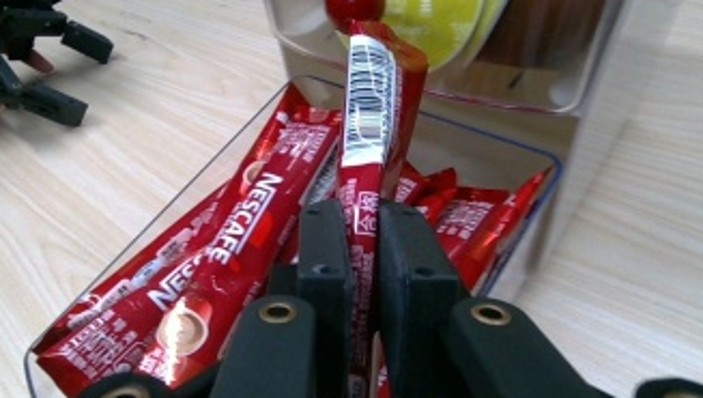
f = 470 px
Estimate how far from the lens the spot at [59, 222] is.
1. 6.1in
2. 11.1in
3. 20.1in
2. 11.1in
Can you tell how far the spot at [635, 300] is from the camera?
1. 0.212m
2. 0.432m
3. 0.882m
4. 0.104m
1. 0.212m
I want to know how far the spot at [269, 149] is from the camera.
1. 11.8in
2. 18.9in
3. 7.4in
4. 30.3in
3. 7.4in
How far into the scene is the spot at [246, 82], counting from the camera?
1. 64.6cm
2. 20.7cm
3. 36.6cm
3. 36.6cm
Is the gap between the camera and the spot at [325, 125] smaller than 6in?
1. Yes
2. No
2. No
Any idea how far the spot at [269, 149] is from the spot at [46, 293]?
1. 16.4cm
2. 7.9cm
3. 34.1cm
1. 16.4cm
